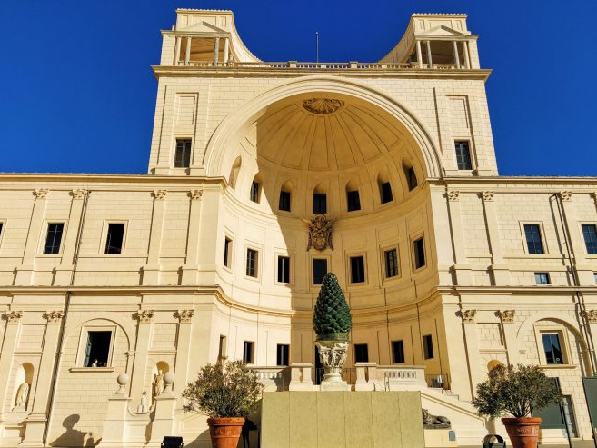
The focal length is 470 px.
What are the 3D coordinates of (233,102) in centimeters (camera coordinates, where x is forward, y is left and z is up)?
(2935, 398, 752)

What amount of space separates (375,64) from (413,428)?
24253 mm

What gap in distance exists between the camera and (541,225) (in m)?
26.5

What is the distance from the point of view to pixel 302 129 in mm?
32221

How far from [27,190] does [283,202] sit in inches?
613

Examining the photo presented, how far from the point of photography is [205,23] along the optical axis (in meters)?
32.1

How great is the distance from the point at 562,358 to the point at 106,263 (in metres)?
24.3

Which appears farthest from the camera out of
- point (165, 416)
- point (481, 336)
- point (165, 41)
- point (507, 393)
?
point (165, 41)

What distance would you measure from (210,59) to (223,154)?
1111 centimetres

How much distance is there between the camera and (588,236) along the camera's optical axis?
26468 mm

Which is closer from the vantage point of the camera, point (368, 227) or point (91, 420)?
point (91, 420)

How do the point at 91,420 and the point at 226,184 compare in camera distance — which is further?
the point at 226,184

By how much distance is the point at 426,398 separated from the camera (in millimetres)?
20972

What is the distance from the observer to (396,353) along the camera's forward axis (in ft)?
95.2

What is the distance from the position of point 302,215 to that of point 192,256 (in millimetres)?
10036

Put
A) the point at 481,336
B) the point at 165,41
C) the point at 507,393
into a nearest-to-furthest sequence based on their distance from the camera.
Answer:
1. the point at 507,393
2. the point at 481,336
3. the point at 165,41

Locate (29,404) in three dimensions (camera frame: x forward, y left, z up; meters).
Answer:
(22.62, 12.67, -8.52)

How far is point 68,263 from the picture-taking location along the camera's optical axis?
2526 cm

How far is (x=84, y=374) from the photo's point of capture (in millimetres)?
23159

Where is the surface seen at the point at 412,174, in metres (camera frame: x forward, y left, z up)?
(30.47, -7.35, 3.17)

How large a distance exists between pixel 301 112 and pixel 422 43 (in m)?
10.1

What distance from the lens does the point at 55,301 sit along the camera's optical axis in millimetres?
24407

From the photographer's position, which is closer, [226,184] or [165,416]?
[165,416]
